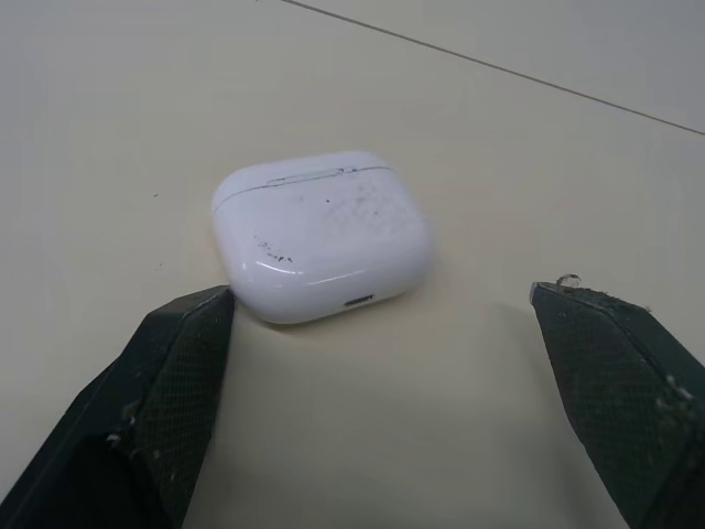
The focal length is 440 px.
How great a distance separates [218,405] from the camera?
0.09 m

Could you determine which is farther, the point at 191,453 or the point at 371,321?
the point at 371,321

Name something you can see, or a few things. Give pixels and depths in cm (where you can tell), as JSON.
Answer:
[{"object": "counter", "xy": [552, 166]}, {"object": "earbud case", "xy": [322, 235], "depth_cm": 9.8}]

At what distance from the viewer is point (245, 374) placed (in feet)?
0.32

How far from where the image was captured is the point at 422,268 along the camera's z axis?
102 millimetres

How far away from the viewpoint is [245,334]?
0.10 meters

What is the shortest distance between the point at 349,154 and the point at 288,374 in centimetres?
5.9

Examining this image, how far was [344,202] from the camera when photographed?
105 mm

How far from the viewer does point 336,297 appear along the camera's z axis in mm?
96

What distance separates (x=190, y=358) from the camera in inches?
2.83

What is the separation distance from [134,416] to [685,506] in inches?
2.88

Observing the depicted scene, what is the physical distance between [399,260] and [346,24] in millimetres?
142

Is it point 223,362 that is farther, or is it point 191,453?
point 223,362

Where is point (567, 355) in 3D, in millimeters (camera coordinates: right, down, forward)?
(41, 17, 84)

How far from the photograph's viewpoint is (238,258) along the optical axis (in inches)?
3.72

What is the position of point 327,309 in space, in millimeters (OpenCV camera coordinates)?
(-6, 10, 98)

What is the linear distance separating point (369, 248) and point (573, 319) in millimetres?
44

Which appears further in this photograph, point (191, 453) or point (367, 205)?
point (367, 205)
